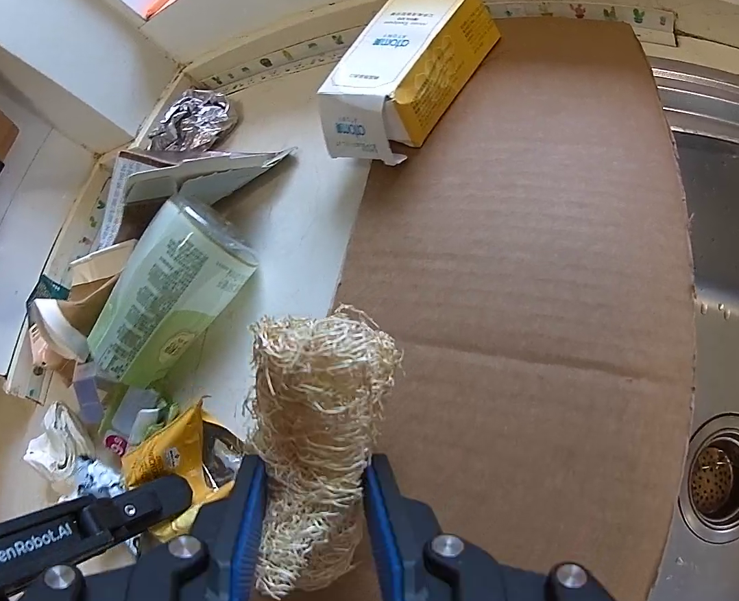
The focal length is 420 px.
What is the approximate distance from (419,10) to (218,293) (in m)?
0.20

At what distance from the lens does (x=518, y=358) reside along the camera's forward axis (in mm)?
157

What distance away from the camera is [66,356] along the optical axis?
239 mm

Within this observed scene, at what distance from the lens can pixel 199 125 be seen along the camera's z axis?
0.31 meters

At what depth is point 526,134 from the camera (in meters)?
0.20

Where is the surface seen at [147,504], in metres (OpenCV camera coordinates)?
(-0.092, 0.084, 0.142)

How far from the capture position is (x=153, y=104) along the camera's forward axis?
355mm

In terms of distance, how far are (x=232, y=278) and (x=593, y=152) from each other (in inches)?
7.79

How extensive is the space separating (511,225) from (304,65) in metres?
0.26

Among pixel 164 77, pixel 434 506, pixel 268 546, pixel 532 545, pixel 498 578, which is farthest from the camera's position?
pixel 164 77

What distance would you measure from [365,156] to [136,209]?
0.439ft

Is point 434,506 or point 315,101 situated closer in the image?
point 434,506

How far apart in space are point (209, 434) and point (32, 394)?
306 millimetres

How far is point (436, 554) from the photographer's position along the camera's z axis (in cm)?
6.8

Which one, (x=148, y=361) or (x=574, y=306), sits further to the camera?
(x=148, y=361)

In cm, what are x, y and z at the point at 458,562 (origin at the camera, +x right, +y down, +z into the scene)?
(1.8, 4.8, 6.6)

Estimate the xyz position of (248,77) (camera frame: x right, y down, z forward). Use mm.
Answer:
(-111, -226, 366)

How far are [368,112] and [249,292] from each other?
12.5 centimetres

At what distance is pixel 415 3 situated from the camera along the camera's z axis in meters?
0.21

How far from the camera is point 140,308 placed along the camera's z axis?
7.88 inches

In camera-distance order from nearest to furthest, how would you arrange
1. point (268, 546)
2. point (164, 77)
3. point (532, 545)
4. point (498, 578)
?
1. point (498, 578)
2. point (268, 546)
3. point (532, 545)
4. point (164, 77)

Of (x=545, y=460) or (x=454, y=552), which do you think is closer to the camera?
(x=454, y=552)

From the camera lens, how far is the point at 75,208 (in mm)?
364
